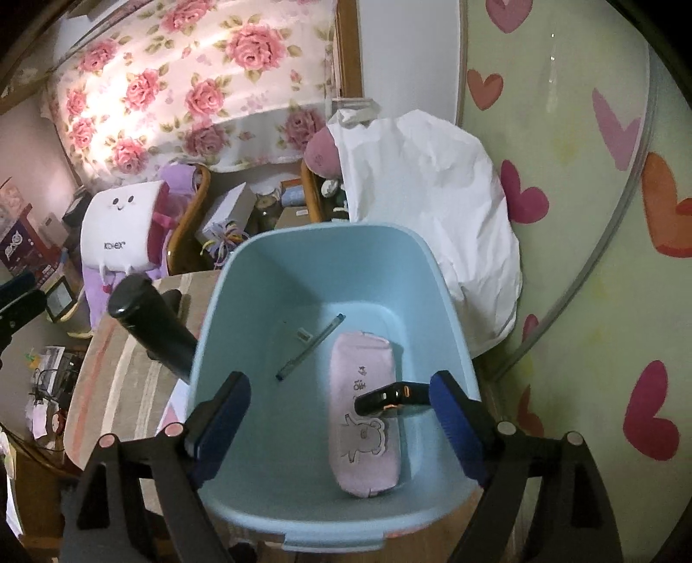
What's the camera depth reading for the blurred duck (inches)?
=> Not in view
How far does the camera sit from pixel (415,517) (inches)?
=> 5.4 inches
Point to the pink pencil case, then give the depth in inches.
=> (368,451), 10.6 inches
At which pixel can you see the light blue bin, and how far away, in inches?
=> (242,277), 12.9 inches
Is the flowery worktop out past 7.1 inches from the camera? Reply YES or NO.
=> Not in the image
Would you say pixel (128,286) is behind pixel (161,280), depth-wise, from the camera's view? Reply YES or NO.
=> NO
